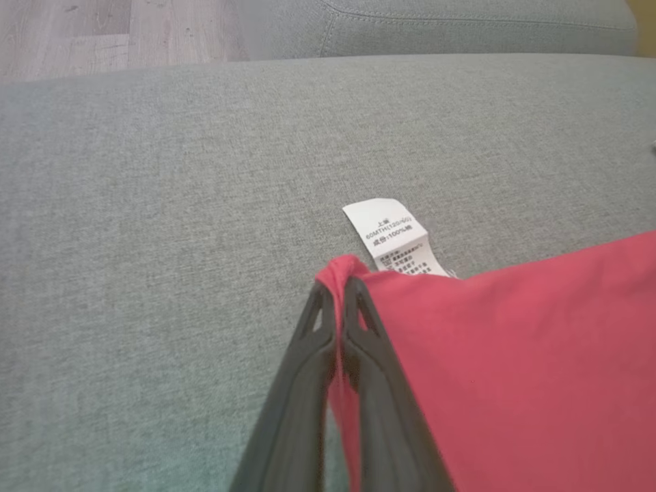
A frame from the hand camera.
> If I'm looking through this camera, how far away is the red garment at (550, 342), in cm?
Around 12.5cm.
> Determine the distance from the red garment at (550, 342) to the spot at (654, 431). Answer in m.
It's about 0.048m.
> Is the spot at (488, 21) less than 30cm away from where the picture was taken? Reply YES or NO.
NO.
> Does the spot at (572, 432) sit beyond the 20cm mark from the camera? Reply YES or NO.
NO.
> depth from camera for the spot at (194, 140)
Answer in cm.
That's 17.2cm.
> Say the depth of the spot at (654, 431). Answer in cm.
The depth is 11.0cm.
